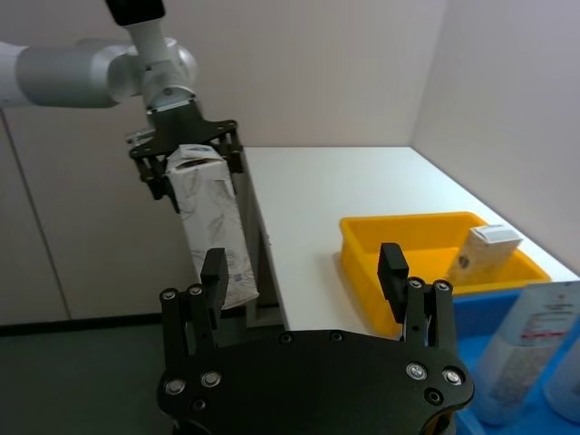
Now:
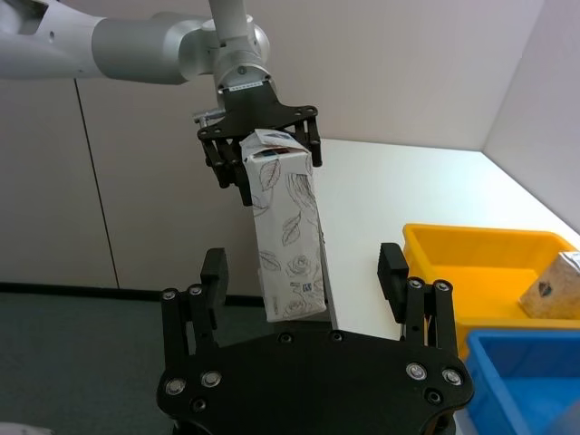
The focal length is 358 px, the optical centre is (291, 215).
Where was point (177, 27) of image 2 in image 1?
[103, 53]
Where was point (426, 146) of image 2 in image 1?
[359, 145]
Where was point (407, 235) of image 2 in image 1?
[343, 228]
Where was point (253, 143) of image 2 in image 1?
[176, 157]
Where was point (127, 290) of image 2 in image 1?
[78, 320]
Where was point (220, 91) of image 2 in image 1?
[149, 112]
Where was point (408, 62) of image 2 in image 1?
[333, 70]
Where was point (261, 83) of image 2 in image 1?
[187, 102]
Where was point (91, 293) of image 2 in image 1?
[39, 327]
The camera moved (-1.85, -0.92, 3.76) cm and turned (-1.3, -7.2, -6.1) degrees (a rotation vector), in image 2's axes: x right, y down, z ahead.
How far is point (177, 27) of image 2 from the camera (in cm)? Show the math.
In image 1: (103, 53)
Lens distortion: small
Without the rotation = (103, 53) rotated by (1.3, 7.2, 6.1) degrees = (173, 36)
Disparity in y = 36 − 27 = 9 px, too small to triangulate
Depth ≈ 39.6 cm
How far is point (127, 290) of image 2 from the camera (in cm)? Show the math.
In image 1: (78, 320)
Lens distortion: small
Without the rotation = (78, 320) rotated by (1.3, 7.2, 6.1) degrees = (127, 286)
Disparity in y = 286 − 290 = -4 px, too small to triangulate
Depth ≈ 116.6 cm
